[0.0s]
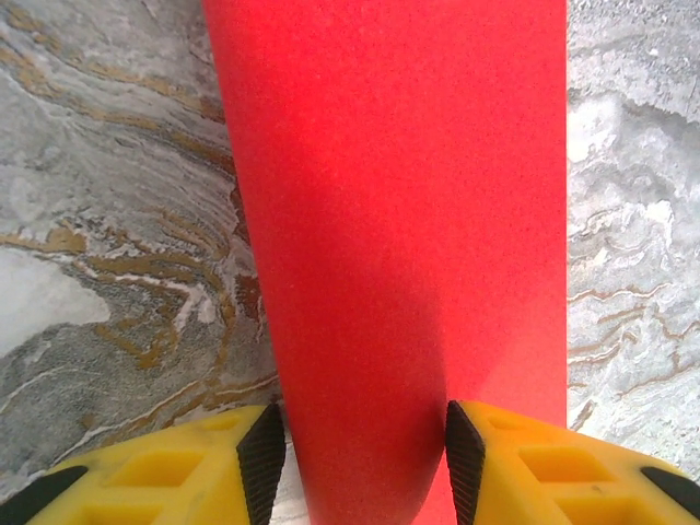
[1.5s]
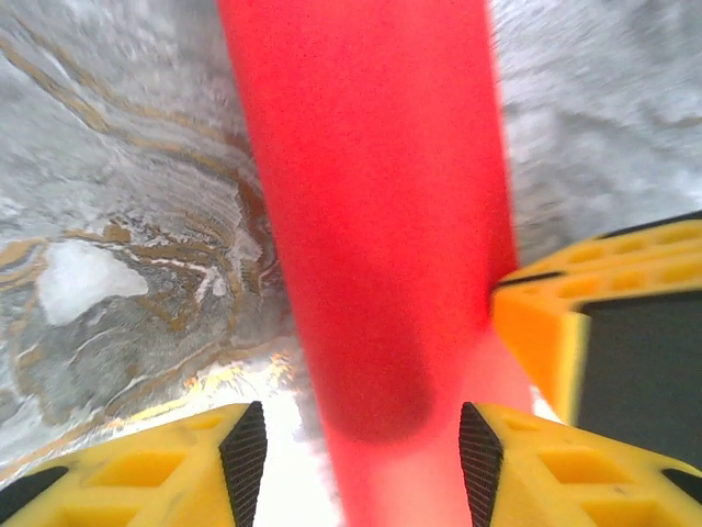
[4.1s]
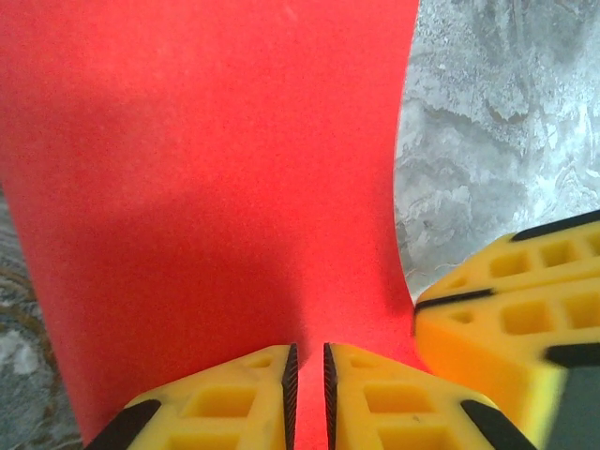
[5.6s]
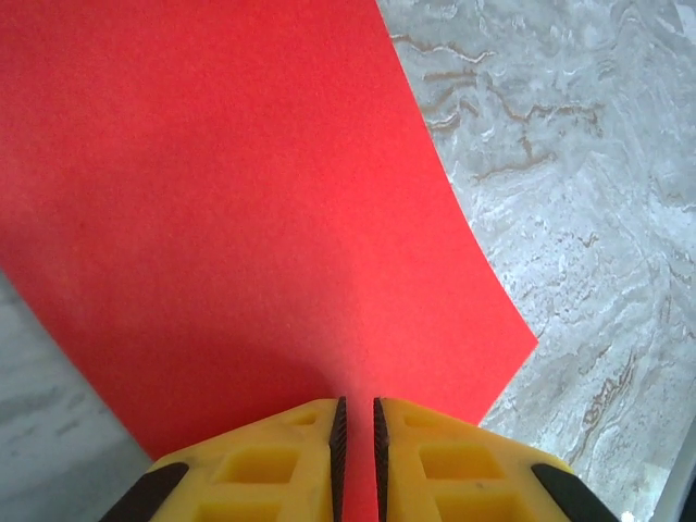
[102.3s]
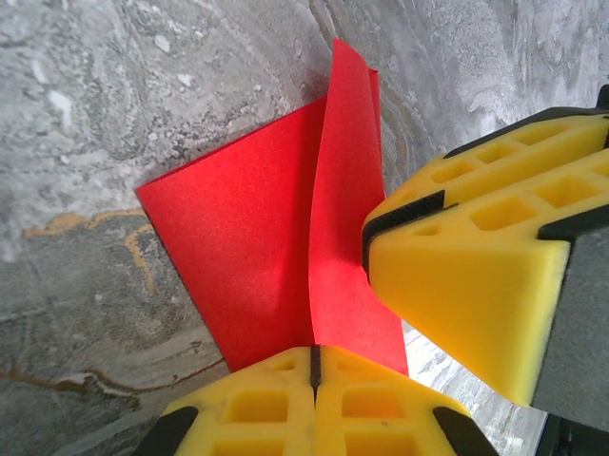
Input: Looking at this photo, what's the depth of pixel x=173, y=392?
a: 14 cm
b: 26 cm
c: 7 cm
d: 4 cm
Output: c
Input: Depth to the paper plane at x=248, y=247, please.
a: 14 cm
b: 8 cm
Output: b
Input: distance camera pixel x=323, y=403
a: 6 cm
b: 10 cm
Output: a
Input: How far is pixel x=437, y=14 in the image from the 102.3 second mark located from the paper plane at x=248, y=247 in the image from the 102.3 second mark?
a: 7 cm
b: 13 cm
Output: b
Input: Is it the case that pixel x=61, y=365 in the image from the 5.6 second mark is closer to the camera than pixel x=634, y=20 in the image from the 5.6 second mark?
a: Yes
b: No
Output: a
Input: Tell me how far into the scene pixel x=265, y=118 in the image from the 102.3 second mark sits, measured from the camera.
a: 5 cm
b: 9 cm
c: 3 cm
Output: b
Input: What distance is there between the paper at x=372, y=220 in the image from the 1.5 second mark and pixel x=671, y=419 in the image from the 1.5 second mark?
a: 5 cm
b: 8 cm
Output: b
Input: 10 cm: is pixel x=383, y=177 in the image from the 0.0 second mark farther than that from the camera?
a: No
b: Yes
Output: a
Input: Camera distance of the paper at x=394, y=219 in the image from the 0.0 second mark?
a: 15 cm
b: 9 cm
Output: b
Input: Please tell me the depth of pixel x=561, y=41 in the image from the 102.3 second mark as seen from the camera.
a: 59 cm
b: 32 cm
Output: b
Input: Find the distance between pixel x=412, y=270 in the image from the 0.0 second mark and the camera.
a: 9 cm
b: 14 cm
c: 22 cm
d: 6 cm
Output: a
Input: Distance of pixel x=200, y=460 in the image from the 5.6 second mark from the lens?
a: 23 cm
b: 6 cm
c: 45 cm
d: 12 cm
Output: b
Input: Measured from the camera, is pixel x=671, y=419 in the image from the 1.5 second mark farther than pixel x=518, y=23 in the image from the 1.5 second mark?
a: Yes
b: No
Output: b
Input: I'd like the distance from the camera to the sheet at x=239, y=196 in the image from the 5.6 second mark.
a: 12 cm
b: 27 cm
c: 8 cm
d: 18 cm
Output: c
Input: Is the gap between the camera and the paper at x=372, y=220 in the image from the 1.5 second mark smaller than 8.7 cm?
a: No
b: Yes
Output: a
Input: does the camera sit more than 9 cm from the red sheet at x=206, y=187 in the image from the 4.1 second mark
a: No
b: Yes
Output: a
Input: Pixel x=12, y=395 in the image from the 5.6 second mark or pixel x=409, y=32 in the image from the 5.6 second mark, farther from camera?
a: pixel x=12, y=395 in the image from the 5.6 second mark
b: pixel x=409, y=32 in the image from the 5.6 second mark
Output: b
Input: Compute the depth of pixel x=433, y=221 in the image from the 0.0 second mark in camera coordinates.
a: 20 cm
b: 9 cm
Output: b
